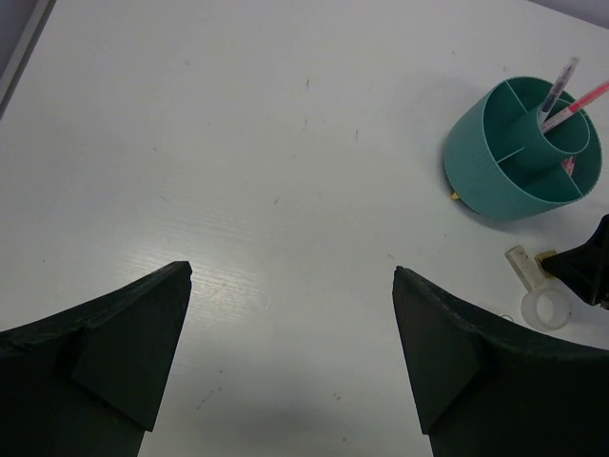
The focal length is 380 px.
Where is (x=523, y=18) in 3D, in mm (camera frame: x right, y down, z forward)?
(335, -326, 564)

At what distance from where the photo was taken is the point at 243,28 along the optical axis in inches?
17.88

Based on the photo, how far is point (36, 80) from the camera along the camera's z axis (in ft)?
1.27

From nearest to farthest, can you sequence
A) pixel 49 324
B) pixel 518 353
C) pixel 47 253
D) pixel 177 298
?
1. pixel 518 353
2. pixel 49 324
3. pixel 177 298
4. pixel 47 253

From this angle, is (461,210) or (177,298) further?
(461,210)

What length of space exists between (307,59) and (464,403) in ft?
1.50

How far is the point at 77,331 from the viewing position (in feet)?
0.26

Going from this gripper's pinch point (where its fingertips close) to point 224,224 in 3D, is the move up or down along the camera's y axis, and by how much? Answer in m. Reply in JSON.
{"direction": "up", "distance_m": 0.025}

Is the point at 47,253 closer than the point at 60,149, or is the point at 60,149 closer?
the point at 47,253

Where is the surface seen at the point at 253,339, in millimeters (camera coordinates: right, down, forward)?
(-51, 107, 371)

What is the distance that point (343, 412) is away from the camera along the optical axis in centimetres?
37.1

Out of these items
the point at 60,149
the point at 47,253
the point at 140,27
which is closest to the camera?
the point at 47,253

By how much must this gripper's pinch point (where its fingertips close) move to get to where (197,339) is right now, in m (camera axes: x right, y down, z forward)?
(-0.097, 0.087, 0.210)

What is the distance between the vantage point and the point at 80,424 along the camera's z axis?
0.08m

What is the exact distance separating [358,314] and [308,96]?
0.860 feet

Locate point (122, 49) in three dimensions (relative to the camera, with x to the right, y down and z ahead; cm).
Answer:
(-20.5, -20.5, 41.5)

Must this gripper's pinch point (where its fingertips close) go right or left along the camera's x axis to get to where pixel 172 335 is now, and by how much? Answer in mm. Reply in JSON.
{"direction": "left", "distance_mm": 41}

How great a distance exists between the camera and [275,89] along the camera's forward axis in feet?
1.46

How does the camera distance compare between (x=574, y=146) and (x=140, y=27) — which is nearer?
(x=574, y=146)

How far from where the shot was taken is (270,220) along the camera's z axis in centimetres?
40.4

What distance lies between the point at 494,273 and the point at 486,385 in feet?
1.38

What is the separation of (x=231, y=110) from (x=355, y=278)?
0.769ft

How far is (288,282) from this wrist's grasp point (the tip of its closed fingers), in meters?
0.24

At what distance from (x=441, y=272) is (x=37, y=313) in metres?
0.41

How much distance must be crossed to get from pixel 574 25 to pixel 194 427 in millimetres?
770

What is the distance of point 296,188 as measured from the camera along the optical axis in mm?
419

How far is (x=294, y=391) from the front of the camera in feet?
1.20
